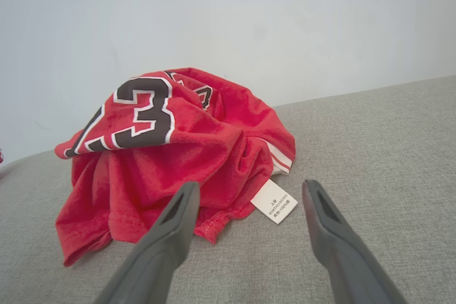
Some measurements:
depth to the jersey: 19.0 centimetres
the label span across: 3.3 centimetres
the label depth estimate: 22.2 centimetres
